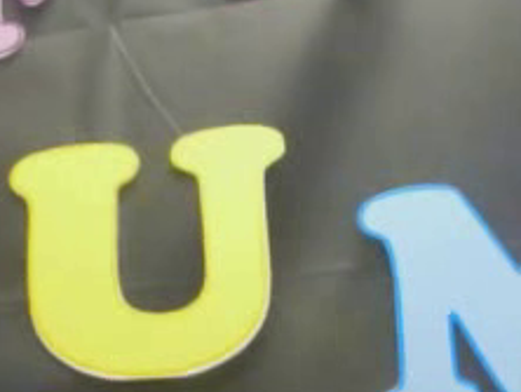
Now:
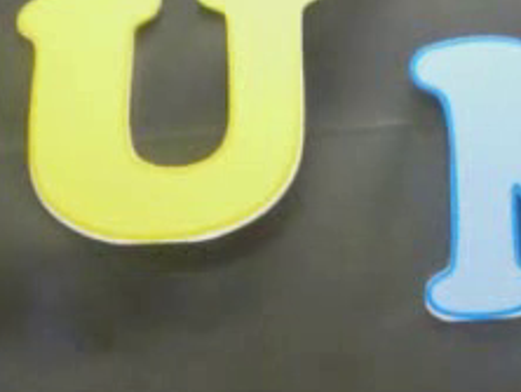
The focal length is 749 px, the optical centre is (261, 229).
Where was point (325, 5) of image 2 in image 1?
[283, 164]
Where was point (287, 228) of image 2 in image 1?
[259, 360]
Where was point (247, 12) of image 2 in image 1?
[216, 175]
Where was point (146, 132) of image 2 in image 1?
[132, 282]
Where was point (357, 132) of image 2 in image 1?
[315, 275]
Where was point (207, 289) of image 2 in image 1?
out of view
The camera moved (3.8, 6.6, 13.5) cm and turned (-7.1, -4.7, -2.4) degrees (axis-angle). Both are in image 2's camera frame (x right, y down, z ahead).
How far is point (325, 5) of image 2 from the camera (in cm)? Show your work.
Match in image 1: (283, 164)
Lens distortion: too large to triangulate
Depth by eye ≈ 79.8 cm
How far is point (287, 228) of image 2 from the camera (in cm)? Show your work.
Match in image 1: (259, 360)
Lens distortion: too large to triangulate
Depth by eye ≈ 76.7 cm
